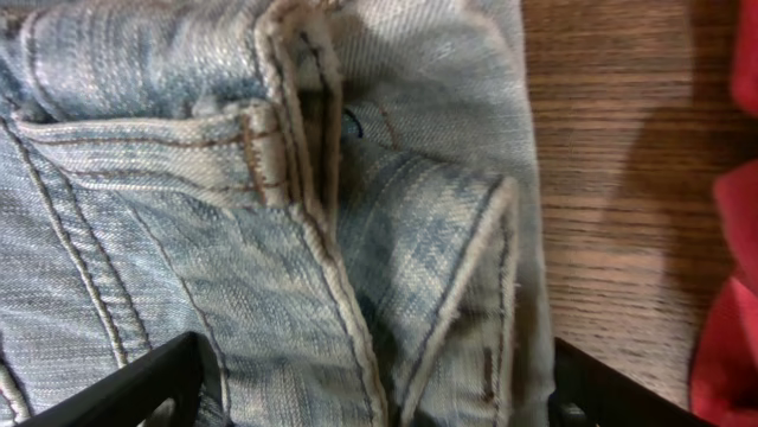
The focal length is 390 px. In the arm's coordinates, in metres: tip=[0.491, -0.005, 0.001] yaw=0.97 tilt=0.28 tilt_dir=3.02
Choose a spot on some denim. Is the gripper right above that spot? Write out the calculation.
Denim: pixel (238, 214)
Where the gripper would land: (374, 353)
Error right in the image ≈ -0.022 m
Error up in the image ≈ 0.038 m
Image right, in the arm's axes = (cos(yaw), sin(yaw)) = (cos(0.97), sin(0.97)) = (0.565, 0.825)
Image up, in the arm's axes = (-sin(yaw), cos(yaw)) = (-0.825, 0.565)
Move = error right * image right + error up * image up = -0.022 * (0.565, 0.825) + 0.038 * (-0.825, 0.565) = (-0.044, 0.003) m
Target = tip + move = (0.491, -0.005) + (-0.044, 0.003) = (0.447, -0.002) m
Length of the move = sqrt((-0.044)^2 + 0.003^2) = 0.044 m
Lined up (within 0.02 m)? 0.044 >= 0.02, so no
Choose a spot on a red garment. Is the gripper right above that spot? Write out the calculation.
Red garment: pixel (725, 368)
Where the gripper would land: (374, 353)
Error right in the image ≈ 0.081 m
Error up in the image ≈ 0.000 m
Image right, in the arm's axes = (cos(yaw), sin(yaw)) = (cos(0.97), sin(0.97)) = (0.565, 0.825)
Image up, in the arm's axes = (-sin(yaw), cos(yaw)) = (-0.825, 0.565)
Move = error right * image right + error up * image up = 0.081 * (0.565, 0.825) + 0.000 * (-0.825, 0.565) = (0.046, 0.067) m
Target = tip + move = (0.491, -0.005) + (0.046, 0.067) = (0.537, 0.062) m
Length of the move = sqrt(0.046^2 + 0.067^2) = 0.081 m
Lined up (within 0.02 m)? 0.081 >= 0.02, so no
